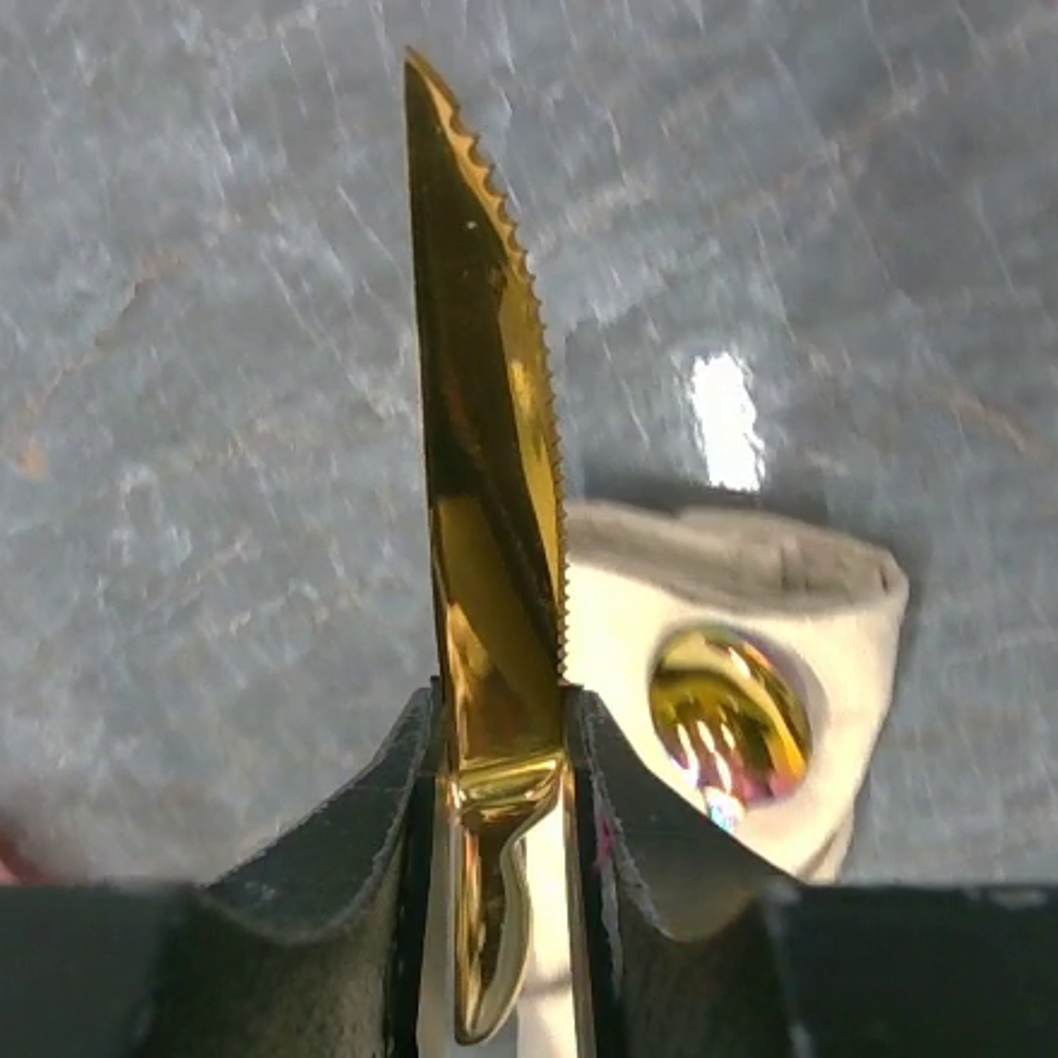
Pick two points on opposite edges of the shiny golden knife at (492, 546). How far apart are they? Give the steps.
Real span: about 1.7 cm
Edge pixels: (432, 549), (564, 543)
Span in the image = sqrt((564 - 432)^2 + (549 - 543)^2) = 132 px
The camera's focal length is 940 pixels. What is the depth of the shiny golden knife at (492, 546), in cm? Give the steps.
Depth = focal length * real span / span in the image = 940 * 1.7 / 132 = 12.1 cm
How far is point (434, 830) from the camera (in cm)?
12.1
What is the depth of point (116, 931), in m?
0.037
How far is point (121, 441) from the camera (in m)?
0.337
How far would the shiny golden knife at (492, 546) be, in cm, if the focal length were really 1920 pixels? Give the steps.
Depth = focal length * real span / span in the image = 1920 * 1.7 / 132 = 24.7 cm
